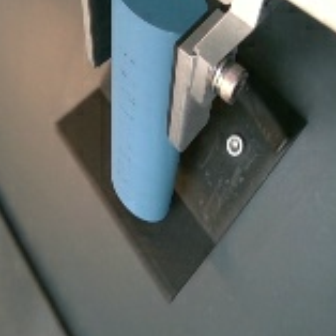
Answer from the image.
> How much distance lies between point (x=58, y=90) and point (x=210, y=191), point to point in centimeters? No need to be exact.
14
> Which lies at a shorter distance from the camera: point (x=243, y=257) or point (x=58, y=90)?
point (x=243, y=257)
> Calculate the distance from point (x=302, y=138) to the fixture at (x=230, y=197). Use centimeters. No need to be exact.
5
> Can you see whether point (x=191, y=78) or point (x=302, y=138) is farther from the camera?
point (x=302, y=138)
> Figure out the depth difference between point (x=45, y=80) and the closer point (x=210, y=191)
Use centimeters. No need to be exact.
6
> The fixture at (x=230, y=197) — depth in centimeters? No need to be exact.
21
